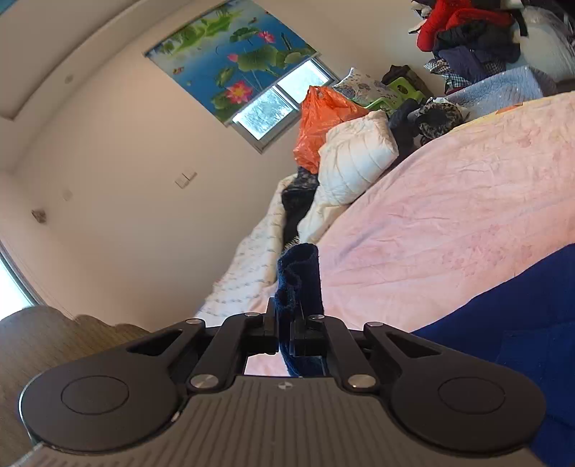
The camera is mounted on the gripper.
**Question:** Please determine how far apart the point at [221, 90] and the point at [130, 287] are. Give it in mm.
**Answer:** 1856mm

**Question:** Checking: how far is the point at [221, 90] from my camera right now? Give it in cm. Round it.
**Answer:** 201cm

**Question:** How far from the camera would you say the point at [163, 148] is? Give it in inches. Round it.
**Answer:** 77in

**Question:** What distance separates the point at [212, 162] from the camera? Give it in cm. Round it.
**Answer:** 207cm

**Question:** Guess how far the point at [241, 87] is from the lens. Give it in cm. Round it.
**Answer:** 205cm

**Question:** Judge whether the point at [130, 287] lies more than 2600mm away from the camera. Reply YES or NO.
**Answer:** NO

